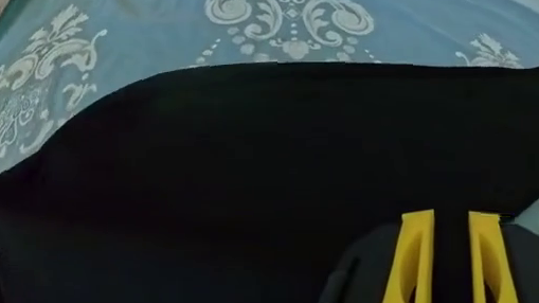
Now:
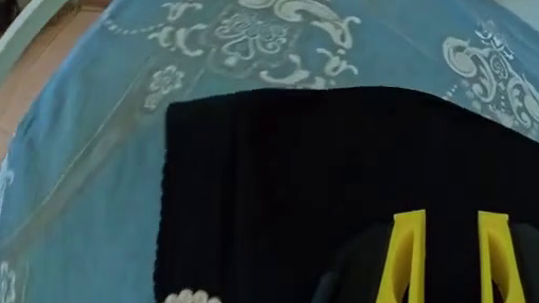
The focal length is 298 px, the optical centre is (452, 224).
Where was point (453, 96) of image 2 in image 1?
[215, 53]
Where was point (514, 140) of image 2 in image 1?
[305, 66]
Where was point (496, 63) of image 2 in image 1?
out of view
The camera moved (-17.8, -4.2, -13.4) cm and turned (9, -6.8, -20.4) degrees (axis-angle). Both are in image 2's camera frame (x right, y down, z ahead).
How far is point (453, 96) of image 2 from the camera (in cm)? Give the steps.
In image 1: (215, 53)
Lens distortion: too large to triangulate
Depth ≈ 45.5 cm
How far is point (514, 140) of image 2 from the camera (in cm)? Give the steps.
In image 1: (305, 66)
Lens distortion: too large to triangulate
Depth ≈ 48.9 cm
